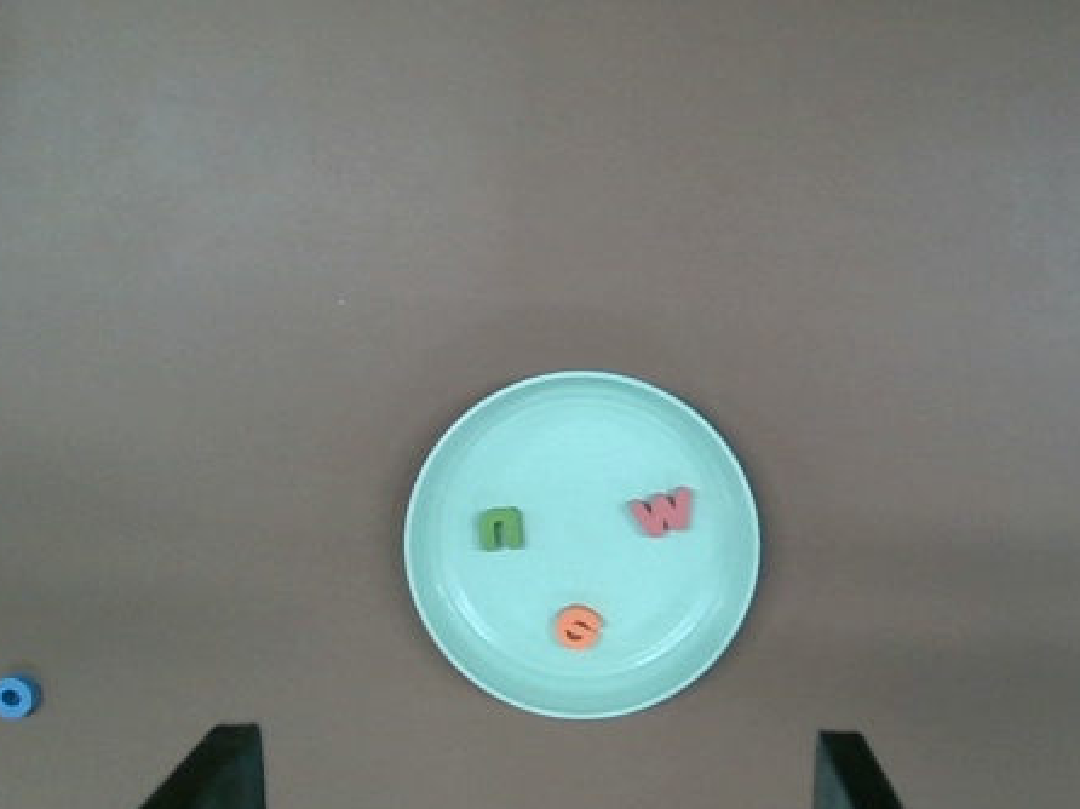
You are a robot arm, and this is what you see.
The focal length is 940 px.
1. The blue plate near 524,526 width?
approximately 8 inches
